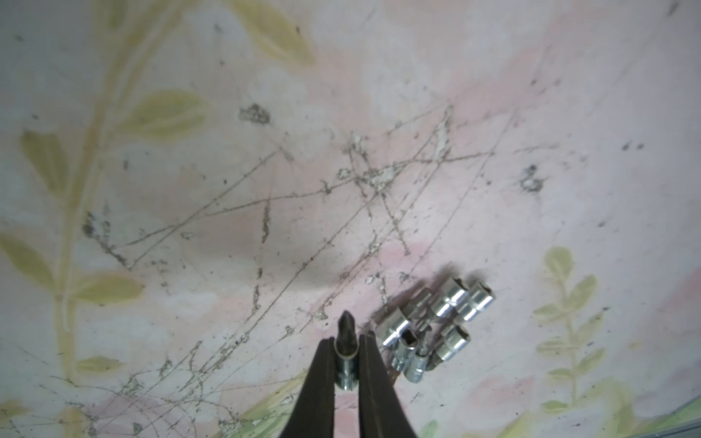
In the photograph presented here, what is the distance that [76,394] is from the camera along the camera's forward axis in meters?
0.131

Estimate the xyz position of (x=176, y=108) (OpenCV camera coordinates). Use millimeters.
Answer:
(-54, -32, 79)

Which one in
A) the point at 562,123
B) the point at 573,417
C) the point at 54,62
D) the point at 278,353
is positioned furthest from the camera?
the point at 573,417

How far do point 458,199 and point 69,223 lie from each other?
0.495ft

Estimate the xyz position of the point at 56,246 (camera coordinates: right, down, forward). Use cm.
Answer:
(-11.2, 1.2, 9.5)

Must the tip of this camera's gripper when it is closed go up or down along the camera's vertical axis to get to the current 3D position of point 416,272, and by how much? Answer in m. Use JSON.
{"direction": "up", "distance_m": 0.024}

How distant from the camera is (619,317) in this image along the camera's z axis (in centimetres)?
14.5

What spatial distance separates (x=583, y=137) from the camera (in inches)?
3.76

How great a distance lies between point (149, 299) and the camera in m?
0.109

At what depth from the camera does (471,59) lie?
0.081 m

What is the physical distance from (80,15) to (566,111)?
0.515ft

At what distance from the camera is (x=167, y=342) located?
0.397 ft

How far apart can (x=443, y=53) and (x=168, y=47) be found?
0.084 meters

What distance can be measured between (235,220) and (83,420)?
0.158 m

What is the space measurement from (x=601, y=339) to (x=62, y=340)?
0.967 feet

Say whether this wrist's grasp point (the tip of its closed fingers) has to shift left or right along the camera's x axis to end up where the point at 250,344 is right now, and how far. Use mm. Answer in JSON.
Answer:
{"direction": "left", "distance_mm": 49}

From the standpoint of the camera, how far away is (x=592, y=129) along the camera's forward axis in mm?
95

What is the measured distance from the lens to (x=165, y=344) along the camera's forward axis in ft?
0.398

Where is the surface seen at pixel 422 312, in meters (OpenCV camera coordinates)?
(0.038, 0.046, 0.123)

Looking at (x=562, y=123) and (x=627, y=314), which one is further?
(x=627, y=314)

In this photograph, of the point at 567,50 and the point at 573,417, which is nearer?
the point at 567,50

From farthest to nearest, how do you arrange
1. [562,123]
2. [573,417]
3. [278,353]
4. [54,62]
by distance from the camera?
[573,417], [278,353], [562,123], [54,62]

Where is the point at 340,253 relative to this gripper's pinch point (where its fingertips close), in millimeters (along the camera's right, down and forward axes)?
(-3, -34, 13)

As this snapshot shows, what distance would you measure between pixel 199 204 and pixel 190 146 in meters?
0.020

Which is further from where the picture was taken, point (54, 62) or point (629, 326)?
point (629, 326)

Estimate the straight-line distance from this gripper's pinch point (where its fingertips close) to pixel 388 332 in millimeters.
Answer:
32

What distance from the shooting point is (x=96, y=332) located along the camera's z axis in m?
0.114
